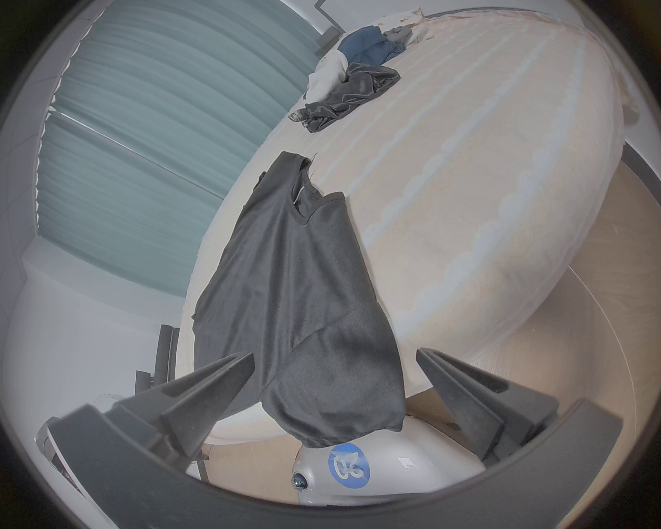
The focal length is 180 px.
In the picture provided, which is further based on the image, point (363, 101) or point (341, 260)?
point (363, 101)

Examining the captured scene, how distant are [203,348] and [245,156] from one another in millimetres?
1573

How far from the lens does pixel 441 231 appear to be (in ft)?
0.375

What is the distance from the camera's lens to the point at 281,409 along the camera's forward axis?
0.152m

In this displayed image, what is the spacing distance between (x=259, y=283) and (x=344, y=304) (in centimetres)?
17.0

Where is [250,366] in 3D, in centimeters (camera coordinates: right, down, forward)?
(-4.4, 5.7, 8.6)

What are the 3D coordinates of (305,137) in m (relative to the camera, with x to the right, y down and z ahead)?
(-0.063, -0.333, 0.407)

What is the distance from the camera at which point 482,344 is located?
0.309 ft

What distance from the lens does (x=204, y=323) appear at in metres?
0.420

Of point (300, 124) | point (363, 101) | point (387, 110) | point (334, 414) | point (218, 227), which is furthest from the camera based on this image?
point (218, 227)

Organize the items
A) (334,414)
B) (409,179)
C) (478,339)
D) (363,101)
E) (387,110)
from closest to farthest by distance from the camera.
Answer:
(478,339) → (334,414) → (409,179) → (387,110) → (363,101)

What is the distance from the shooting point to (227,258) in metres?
0.427

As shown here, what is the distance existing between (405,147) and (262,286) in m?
0.255

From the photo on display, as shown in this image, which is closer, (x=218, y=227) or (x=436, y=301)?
(x=436, y=301)

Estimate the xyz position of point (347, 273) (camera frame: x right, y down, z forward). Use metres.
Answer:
(0.015, 0.007, 0.147)

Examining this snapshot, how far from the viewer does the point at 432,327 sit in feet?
0.342

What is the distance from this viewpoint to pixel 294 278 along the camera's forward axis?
20.3 cm

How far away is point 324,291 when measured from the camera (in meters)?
0.161

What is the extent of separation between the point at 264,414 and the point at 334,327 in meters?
0.157

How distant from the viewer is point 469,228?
0.101 meters

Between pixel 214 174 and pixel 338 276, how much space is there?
178.2cm

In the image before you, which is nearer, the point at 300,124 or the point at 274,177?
the point at 274,177

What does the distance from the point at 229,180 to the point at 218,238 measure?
3.461ft
